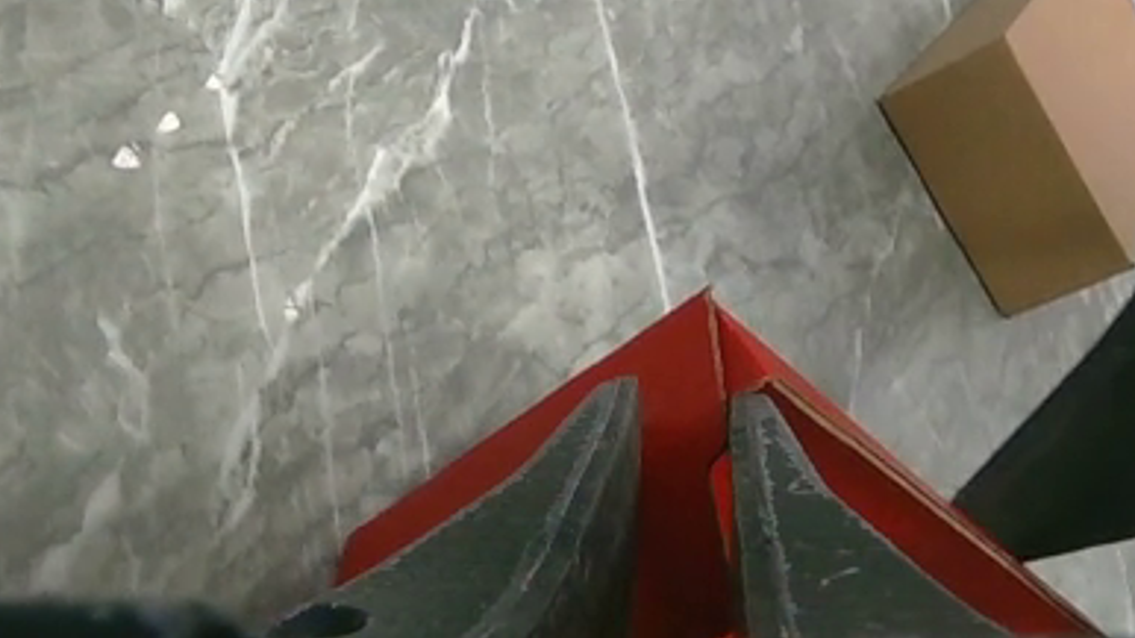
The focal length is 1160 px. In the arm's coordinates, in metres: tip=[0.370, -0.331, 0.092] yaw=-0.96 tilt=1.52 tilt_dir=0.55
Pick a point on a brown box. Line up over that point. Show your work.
Brown box: at (1036, 113)
Going straight down, the gripper lands at: (682, 417)
Error right in the image ≈ 0.177 m
Error up in the image ≈ 0.190 m
Image right, in the arm's axes = (cos(yaw), sin(yaw)) = (cos(-0.96), sin(-0.96)) = (0.574, -0.819)
Image up, in the arm's axes = (-sin(yaw), cos(yaw)) = (0.819, 0.574)
Move = error right × image right + error up × image up = 0.177 × (0.574, -0.819) + 0.190 × (0.819, 0.574) = (0.257, -0.036) m
New position = tip + move = (0.370, -0.331) + (0.257, -0.036) = (0.627, -0.367) m
Distance to move = √(0.257² + (-0.036)²) = 0.260 m
Lined up already (within 0.02 m)? 0.260 ≥ 0.02, so no
